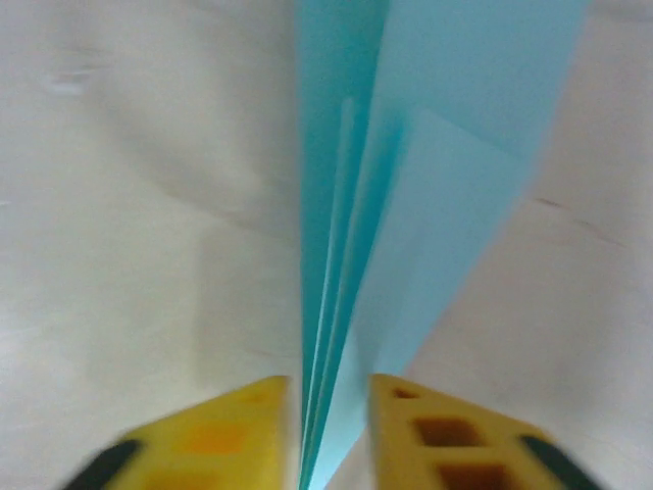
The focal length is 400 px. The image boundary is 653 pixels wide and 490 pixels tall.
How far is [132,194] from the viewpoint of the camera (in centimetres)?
10.3

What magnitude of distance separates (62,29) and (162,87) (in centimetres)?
2.4

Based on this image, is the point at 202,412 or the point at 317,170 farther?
the point at 317,170

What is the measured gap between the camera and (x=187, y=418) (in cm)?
7.2

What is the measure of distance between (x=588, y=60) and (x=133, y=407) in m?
0.196

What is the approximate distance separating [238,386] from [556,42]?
0.163 metres

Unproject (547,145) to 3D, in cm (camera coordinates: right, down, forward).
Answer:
(8.5, -3.8, 14.9)

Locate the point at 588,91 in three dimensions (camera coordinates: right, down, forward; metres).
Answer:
(0.103, -0.060, 0.153)

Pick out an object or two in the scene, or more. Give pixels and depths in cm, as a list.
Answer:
- plane (429, 184): 13.2 cm

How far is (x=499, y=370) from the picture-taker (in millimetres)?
153

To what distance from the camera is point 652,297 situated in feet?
0.593

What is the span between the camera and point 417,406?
0.241 ft

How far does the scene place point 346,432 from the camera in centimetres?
13.0

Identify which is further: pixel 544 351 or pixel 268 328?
pixel 544 351

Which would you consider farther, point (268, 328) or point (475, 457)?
point (268, 328)

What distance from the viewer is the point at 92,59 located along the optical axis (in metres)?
0.097

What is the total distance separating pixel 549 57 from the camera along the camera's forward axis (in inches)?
5.68

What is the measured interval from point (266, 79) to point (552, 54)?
10.8 cm
